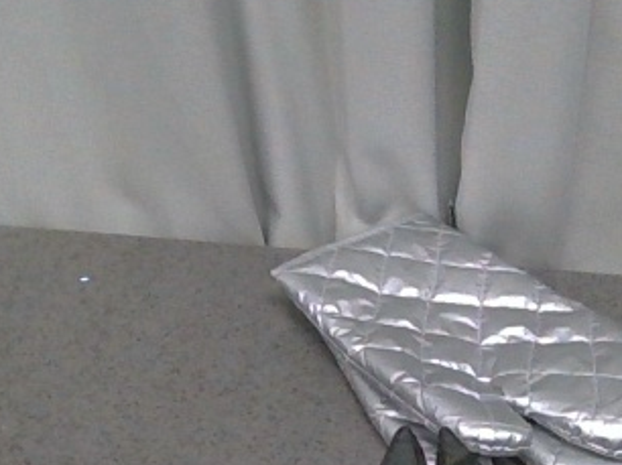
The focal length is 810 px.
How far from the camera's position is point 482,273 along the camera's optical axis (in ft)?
1.837

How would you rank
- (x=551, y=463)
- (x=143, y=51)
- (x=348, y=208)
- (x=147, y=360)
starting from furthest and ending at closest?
(x=348, y=208), (x=143, y=51), (x=147, y=360), (x=551, y=463)

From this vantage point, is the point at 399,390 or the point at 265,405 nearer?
the point at 399,390

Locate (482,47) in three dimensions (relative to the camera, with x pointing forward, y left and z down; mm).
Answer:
(547, -114, -122)

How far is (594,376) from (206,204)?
1.101ft

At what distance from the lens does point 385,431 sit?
46.9cm

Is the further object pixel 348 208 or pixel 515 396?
pixel 348 208

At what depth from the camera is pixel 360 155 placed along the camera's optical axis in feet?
2.008

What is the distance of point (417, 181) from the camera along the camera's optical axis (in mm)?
619

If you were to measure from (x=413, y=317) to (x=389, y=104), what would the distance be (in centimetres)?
15.8

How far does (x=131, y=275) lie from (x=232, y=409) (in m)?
0.176

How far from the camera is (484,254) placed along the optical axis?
0.578m

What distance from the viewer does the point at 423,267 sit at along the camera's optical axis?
0.566 m

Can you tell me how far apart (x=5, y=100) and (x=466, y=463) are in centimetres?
61.4

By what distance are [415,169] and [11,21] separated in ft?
1.020

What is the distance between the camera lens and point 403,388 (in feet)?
1.497

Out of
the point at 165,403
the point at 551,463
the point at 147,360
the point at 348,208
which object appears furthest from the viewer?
the point at 348,208

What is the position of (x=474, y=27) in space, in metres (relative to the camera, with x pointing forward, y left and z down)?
(0.547, -0.109, -0.135)

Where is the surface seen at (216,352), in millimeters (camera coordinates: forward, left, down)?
(552, 64, 82)

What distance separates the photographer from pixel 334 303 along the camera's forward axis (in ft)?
1.756

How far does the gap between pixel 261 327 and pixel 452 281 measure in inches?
5.46

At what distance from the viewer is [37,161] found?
66.0 cm

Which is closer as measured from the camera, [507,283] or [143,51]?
[507,283]
